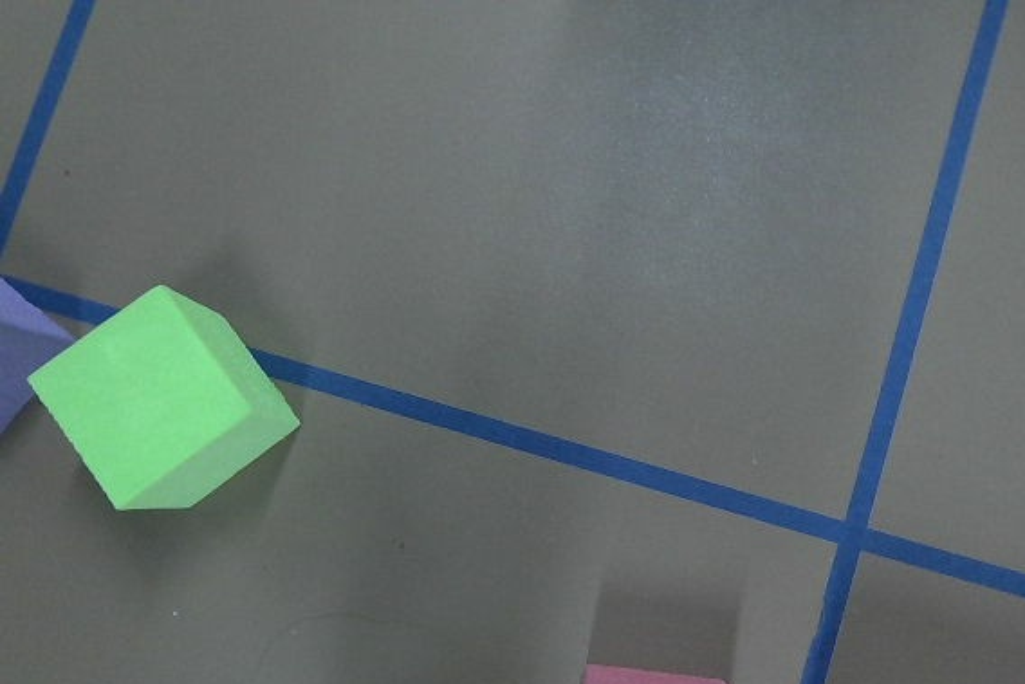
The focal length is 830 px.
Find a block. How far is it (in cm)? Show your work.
Pixel: (163, 401)
Endpoints: (105, 321), (221, 482)
Size in pixels = √((221 - 105)² + (482 - 321)²) = 198 px
Physical size ≈ 7.9 cm
Depth = focal length · physical size / size in pixels = 830 · 7.9 / 198 = 33.1 cm
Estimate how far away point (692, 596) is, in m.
0.360
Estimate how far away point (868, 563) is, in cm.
36.0
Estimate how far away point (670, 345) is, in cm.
36.8
